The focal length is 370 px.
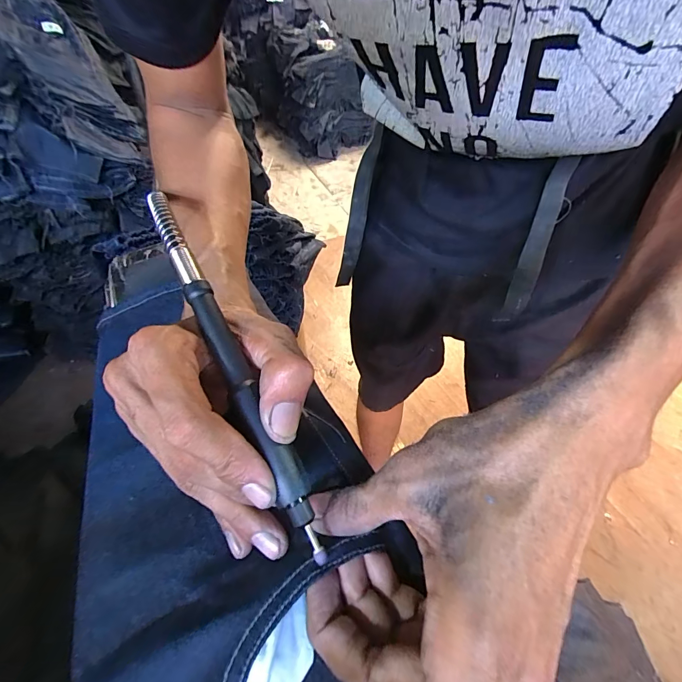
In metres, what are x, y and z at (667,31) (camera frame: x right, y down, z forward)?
(0.147, -0.140, 0.168)

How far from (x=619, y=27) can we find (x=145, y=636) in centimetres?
35.1

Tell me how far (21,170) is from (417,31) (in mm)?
1314

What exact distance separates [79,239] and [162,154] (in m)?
1.16

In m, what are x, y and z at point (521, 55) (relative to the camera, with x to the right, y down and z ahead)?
(0.096, -0.152, 0.198)

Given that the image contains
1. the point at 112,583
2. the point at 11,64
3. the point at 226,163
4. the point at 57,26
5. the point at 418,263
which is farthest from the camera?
the point at 57,26

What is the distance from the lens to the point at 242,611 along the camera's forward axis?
0.16 meters

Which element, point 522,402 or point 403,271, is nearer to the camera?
point 522,402

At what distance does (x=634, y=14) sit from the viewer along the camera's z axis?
0.17 m

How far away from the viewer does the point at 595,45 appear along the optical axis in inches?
7.17

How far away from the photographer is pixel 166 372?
0.522ft

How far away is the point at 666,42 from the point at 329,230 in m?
2.23

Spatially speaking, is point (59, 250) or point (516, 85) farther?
point (59, 250)

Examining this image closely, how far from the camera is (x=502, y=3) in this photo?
0.18 metres

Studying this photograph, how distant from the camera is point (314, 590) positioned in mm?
158

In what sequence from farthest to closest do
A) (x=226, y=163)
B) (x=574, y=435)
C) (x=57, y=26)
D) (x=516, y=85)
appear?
(x=57, y=26) → (x=226, y=163) → (x=516, y=85) → (x=574, y=435)

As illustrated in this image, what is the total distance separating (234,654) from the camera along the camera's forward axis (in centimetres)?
14.9

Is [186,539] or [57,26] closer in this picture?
[186,539]

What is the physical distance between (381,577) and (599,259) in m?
0.41

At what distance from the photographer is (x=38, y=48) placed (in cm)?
113.6

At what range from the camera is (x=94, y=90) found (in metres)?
1.19

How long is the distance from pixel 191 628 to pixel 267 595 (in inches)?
1.37

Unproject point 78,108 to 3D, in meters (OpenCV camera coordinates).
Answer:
(-0.798, -0.708, 1.129)
